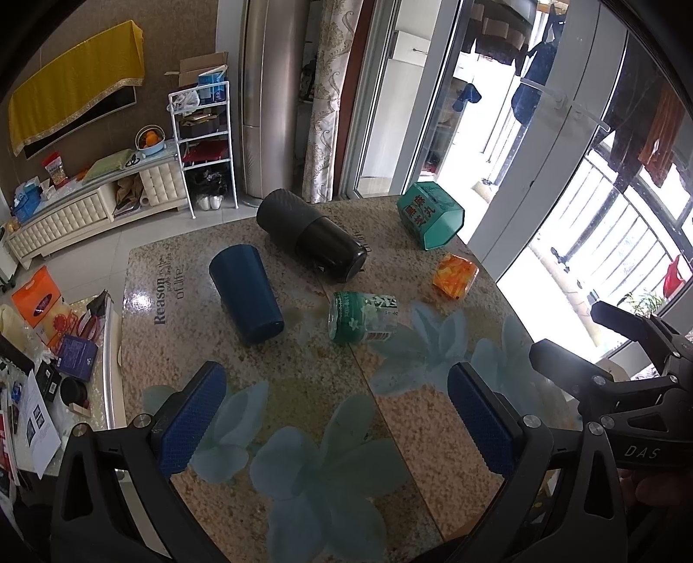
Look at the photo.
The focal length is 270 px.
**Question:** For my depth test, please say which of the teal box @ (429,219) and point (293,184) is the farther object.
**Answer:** point (293,184)

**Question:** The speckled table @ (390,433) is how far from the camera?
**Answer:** 0.278 m

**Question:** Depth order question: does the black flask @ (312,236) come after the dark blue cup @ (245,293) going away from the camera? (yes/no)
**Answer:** yes

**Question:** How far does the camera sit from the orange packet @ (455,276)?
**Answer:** 0.375 m

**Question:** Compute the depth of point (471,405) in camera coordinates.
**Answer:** 0.086 m

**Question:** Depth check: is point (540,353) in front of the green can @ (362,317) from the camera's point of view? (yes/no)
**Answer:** yes

